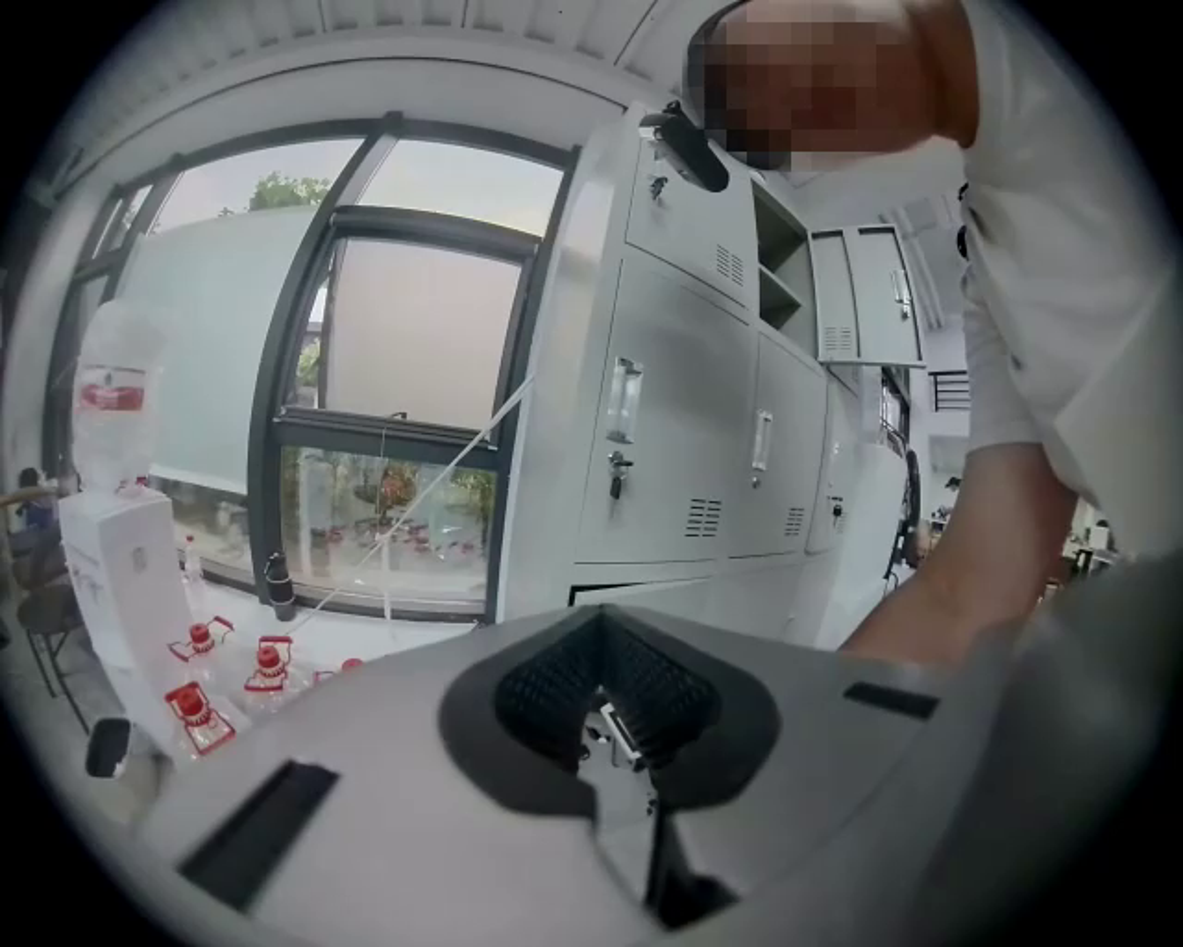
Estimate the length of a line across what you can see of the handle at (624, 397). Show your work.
True size: about 10.8 cm
Edge pixels: (619, 442), (629, 360)
Apparent size = sqrt((629 - 619)^2 + (442 - 360)^2) = 83 px
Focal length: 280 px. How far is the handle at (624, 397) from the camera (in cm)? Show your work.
Distance from the camera = focal length * true size / apparent size = 280 * 10.8 / 83 = 36.4 cm
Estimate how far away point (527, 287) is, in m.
0.925
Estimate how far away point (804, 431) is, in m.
0.513
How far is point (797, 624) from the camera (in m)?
0.613
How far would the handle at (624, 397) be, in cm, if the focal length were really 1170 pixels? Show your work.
Distance from the camera = focal length * true size / apparent size = 1170 * 10.8 / 83 = 152.2 cm
